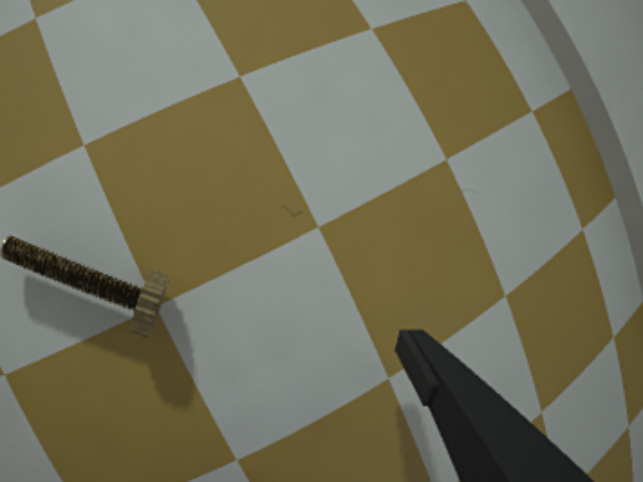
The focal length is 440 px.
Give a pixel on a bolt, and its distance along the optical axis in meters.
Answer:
(93, 282), 0.082 meters

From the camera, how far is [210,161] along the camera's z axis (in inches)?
3.95

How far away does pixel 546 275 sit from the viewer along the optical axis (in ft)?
0.42

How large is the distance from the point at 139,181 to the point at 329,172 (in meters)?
0.05

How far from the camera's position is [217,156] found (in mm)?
101

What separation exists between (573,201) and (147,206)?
13.3cm

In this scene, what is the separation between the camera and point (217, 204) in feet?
0.33

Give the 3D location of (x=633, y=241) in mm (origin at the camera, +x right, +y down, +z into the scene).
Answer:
(122, 2, 141)

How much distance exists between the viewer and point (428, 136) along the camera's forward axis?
11.8 cm

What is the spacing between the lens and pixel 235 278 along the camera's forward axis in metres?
0.10

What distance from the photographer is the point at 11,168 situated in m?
0.09

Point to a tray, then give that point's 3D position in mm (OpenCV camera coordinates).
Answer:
(638, 91), at (144, -60, 152)

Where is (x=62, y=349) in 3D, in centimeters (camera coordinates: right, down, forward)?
(-5.9, 2.7, 8.7)

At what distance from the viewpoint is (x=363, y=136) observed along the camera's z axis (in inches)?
4.42
